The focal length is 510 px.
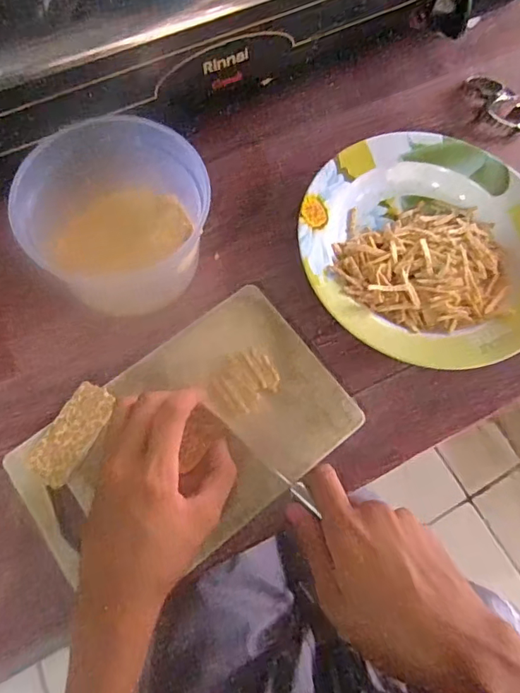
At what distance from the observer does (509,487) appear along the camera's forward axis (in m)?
1.21

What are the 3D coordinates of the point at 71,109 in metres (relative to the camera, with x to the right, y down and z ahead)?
(-0.148, -0.186, 0.369)

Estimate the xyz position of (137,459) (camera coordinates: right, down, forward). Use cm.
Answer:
(-8.0, 7.2, 33.3)

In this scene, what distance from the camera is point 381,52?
0.46 metres

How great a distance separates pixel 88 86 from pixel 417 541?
0.40m

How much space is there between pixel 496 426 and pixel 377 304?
2.998 ft

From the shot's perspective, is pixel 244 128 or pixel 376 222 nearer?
pixel 244 128

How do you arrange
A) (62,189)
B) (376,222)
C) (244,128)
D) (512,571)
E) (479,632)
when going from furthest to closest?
(512,571) > (376,222) > (244,128) > (62,189) > (479,632)

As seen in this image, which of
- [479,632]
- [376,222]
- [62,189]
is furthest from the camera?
[376,222]

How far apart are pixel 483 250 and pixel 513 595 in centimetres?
99.7

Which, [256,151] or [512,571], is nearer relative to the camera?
[256,151]

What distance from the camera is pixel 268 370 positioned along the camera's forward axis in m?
0.42

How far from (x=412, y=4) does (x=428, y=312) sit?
283mm

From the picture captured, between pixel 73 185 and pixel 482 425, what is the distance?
42.98 inches

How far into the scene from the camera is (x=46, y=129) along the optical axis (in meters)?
0.37

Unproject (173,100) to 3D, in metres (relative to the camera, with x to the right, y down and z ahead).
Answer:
(-0.070, -0.201, 0.389)

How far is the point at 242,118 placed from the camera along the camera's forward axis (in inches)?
16.67

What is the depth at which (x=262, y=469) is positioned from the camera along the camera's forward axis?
0.40 metres

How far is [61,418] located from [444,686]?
29.9cm

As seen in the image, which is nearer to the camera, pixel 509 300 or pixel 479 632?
pixel 479 632

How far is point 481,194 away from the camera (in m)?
0.47

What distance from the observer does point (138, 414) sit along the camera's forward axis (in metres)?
0.34

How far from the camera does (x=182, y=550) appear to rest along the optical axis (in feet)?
1.12
